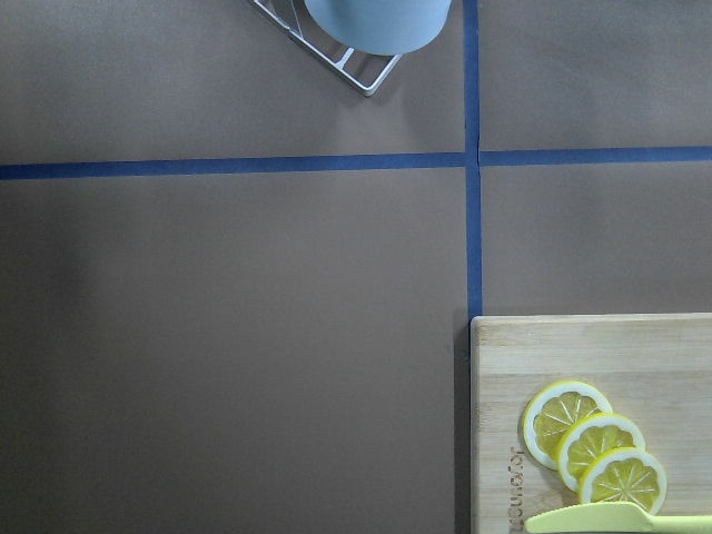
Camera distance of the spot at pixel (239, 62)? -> 339 mm
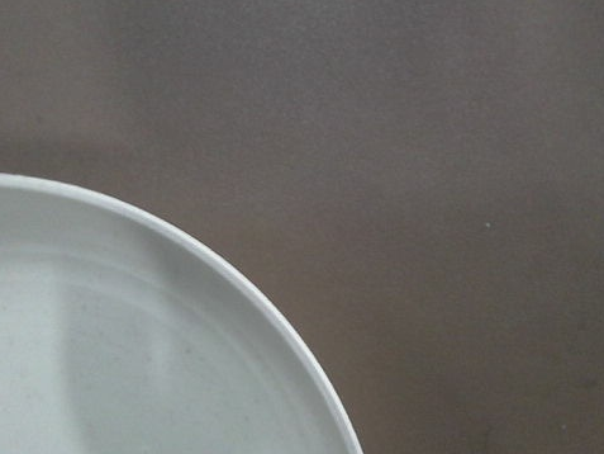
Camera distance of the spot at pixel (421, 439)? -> 169 mm
